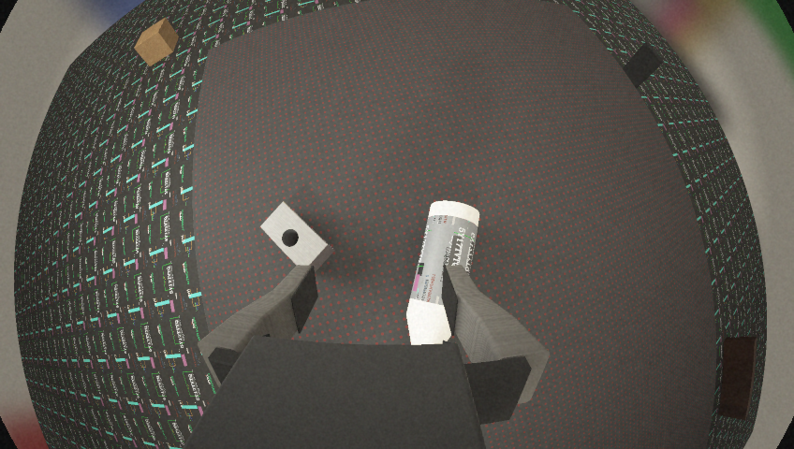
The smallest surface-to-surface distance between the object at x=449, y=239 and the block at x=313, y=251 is 9.1 cm.
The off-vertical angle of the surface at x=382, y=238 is 90°.
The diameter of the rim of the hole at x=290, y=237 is 1.8 cm.
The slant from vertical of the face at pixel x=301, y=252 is 90°.
